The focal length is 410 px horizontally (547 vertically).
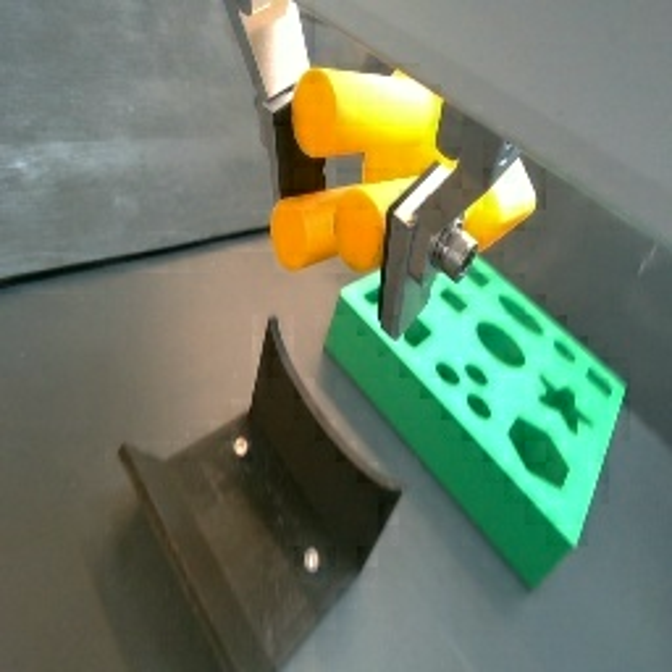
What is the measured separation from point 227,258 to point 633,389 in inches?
19.69

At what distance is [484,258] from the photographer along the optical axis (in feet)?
1.981

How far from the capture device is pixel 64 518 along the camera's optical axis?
0.233 m

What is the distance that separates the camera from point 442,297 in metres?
0.436

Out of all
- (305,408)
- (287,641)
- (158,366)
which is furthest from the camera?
(158,366)

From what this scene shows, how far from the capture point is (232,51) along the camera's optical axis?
1.540 feet

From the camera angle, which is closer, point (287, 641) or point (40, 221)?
point (287, 641)

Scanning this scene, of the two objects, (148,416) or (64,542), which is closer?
(64,542)

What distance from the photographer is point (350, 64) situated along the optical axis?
61.1cm

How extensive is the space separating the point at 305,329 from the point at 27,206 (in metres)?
0.243

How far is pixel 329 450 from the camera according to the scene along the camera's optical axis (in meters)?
0.258

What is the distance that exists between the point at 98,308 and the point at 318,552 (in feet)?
0.755

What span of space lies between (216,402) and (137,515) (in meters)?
0.086

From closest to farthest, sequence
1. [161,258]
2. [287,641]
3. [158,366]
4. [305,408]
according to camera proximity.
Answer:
1. [287,641]
2. [305,408]
3. [158,366]
4. [161,258]

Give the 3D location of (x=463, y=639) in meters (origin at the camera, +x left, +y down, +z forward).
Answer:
(-0.088, 0.149, 0.265)

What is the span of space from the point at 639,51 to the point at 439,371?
0.313 meters

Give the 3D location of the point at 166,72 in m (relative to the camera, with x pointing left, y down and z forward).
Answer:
(0.164, -0.202, 0.413)

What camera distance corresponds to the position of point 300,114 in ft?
0.403

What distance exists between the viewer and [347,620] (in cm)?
24.9

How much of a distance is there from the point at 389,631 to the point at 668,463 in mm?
409

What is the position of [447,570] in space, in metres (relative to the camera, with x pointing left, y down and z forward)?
(-0.086, 0.127, 0.293)

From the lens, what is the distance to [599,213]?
508mm
